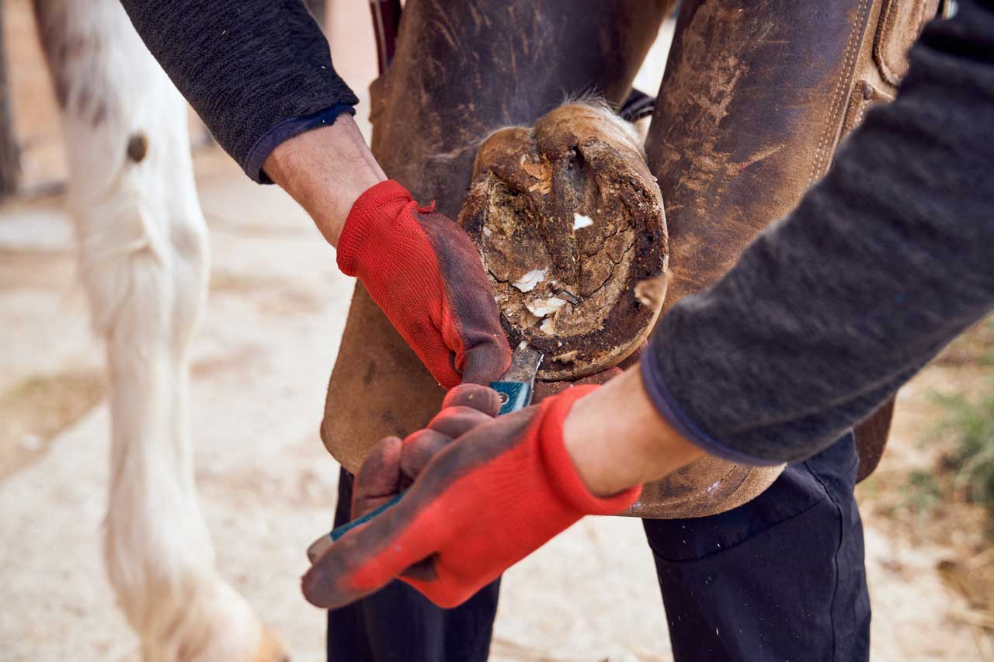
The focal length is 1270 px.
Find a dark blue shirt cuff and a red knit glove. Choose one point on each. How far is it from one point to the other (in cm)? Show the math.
Dark blue shirt cuff: at (684, 420), depth ~ 56.6 cm
Red knit glove: at (461, 505), depth ~ 59.8 cm
Difference across the image ~ 10.9 cm
Depth difference = 59.8 - 56.6 = 3.2 cm
Distance = sqrt(difference across the image**2 + depth difference**2) = sqrt(10.9**2 + 3.2**2) = 11.4 cm
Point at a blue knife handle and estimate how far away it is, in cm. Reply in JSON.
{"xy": [509, 403], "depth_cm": 70.6}
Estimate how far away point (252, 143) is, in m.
0.798
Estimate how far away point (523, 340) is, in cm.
78.9
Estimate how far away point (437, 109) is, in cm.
88.8
